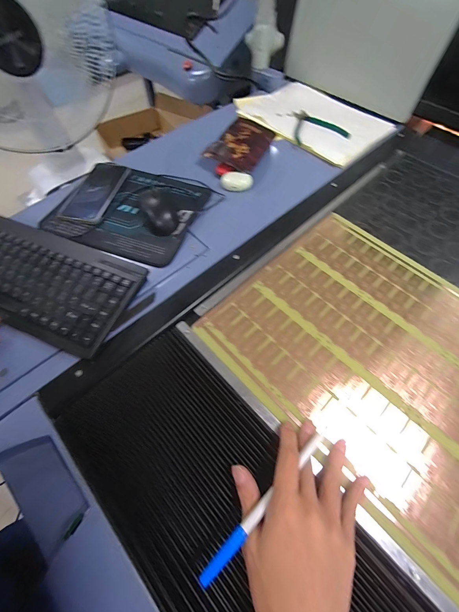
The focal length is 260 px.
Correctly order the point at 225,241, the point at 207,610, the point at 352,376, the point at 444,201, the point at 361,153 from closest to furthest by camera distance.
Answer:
the point at 207,610, the point at 352,376, the point at 225,241, the point at 444,201, the point at 361,153

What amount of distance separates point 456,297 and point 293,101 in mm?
597

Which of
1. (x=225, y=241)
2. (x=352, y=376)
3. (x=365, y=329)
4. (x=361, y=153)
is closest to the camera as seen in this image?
(x=352, y=376)

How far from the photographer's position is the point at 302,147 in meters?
0.565

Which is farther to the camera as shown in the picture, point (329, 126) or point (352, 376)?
point (329, 126)

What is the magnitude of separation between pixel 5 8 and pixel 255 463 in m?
0.905

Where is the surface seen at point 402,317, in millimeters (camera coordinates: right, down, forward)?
(250, 16, 369)

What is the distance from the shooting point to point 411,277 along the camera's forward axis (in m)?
0.403

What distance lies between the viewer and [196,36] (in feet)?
3.741

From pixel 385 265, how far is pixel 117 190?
1.619 feet

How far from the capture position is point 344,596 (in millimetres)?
197

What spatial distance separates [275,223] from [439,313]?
28.8 centimetres

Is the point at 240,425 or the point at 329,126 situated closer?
the point at 240,425

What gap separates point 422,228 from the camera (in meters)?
0.456

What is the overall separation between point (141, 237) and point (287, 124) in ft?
1.486

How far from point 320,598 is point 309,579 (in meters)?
0.012

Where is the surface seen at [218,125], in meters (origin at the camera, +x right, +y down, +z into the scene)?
(-0.026, -0.430, 0.609)

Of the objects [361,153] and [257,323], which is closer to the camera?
[257,323]

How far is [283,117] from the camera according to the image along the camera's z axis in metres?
0.611

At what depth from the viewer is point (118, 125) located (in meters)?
0.960

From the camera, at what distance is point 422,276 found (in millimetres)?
402

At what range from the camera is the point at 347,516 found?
0.240 m

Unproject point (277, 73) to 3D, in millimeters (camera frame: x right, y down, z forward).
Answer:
(132, -634, 698)
